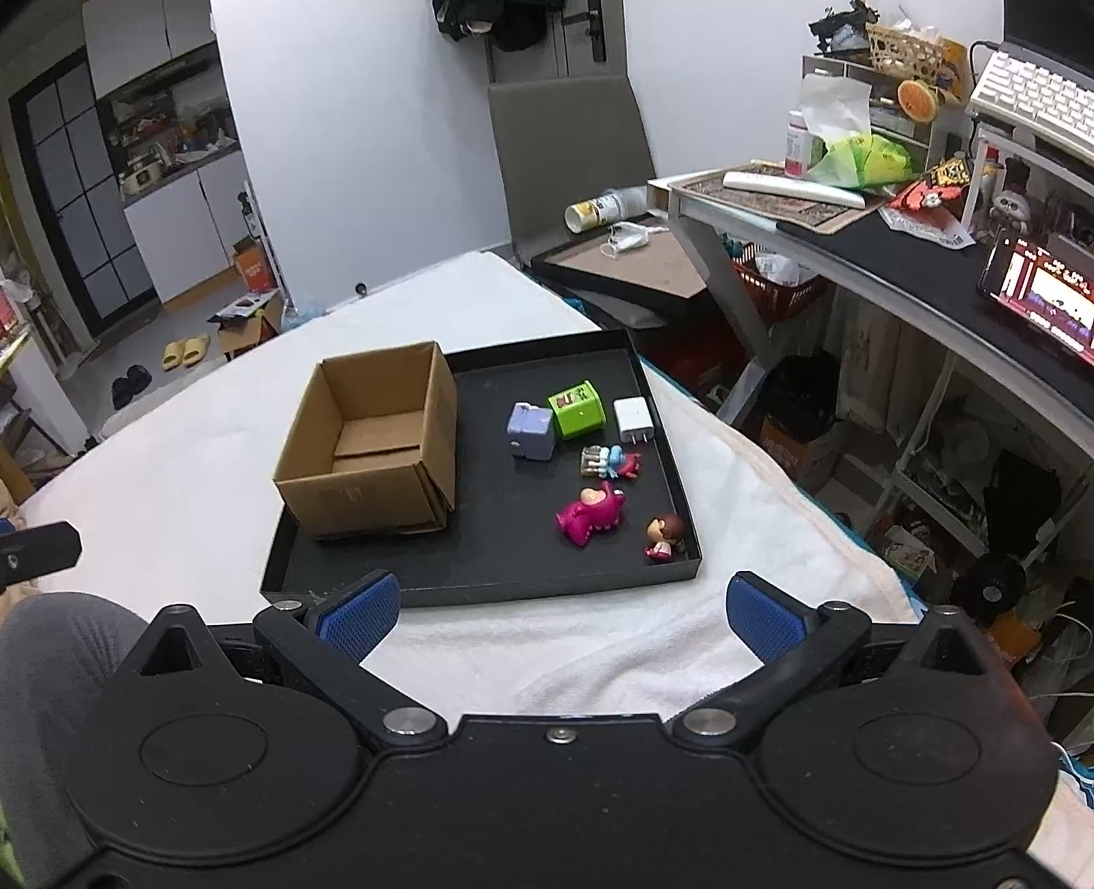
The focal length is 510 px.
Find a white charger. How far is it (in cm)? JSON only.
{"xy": [632, 414], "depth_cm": 51.5}
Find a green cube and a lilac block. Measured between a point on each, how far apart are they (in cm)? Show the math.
Green cube: pixel (578, 408), depth ~ 49.7 cm
Lilac block: pixel (530, 430), depth ~ 48.5 cm
Gap in the image plane ~ 5.1 cm
Depth gap = 49.7 - 48.5 = 1.2 cm
Total distance = sqrt(gap in the image plane**2 + depth gap**2) = sqrt(5.1**2 + 1.2**2) = 5.2 cm
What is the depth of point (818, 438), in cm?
78.5
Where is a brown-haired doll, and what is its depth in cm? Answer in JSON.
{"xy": [665, 537], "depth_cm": 40.9}
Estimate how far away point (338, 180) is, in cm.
135.8
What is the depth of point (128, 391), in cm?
151.1
